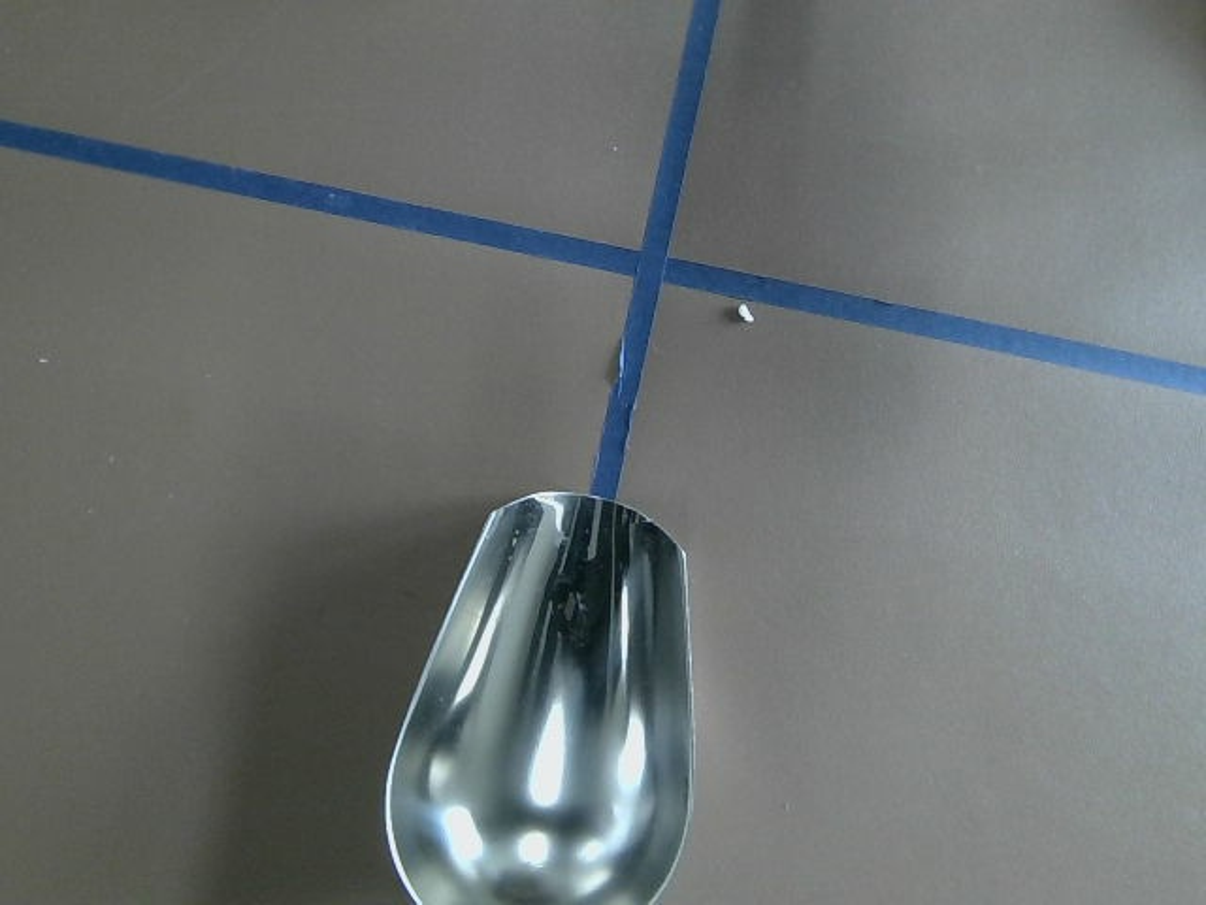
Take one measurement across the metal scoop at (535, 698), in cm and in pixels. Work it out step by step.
True size ≈ 9.4 cm
Edge pixels: (413, 698), (690, 698)
Apparent size = 690 − 413 = 277 px
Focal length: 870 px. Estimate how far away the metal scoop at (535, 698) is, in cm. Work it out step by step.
Distance = focal length × true size ÷ apparent size = 870 × 9.4 ÷ 277 = 29.5 cm
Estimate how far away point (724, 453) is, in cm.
32.6
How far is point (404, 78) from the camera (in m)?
0.333
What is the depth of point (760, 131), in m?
0.334
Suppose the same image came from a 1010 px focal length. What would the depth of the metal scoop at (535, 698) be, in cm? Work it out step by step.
Distance = focal length × true size ÷ apparent size = 1010 × 9.4 ÷ 277 = 34.3 cm
